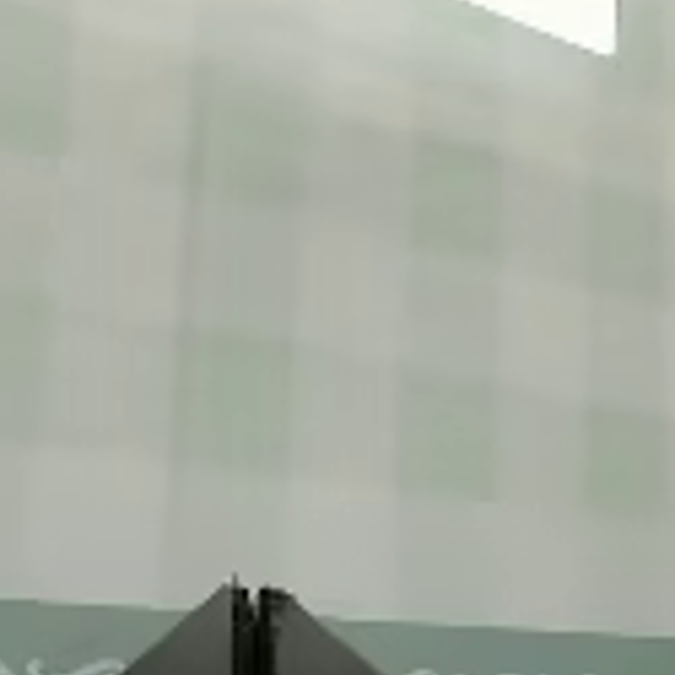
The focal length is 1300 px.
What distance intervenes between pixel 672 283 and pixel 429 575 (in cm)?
15.4

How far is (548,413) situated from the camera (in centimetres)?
43.0

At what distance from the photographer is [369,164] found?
1.332 feet

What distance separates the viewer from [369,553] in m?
0.381

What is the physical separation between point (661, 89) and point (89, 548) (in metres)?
0.282

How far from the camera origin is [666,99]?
49.0cm

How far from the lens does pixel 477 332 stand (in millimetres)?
419

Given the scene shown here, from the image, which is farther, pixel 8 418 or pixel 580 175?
pixel 580 175

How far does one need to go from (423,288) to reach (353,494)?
7.1 centimetres

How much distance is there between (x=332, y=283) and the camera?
1.279 feet

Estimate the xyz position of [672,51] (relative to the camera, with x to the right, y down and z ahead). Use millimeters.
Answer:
(124, -106, 496)

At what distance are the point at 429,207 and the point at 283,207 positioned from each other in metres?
0.055

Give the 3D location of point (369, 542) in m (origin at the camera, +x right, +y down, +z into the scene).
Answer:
(0.010, 0.061, 0.381)

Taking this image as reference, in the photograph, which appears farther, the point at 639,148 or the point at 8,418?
the point at 639,148

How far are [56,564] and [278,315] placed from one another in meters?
0.099

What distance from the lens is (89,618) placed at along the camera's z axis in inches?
12.92

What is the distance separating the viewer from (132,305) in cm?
35.1

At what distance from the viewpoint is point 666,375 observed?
0.465m

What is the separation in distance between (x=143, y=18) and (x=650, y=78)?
206 millimetres

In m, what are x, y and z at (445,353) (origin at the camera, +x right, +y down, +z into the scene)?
(0.034, 0.005, 0.410)
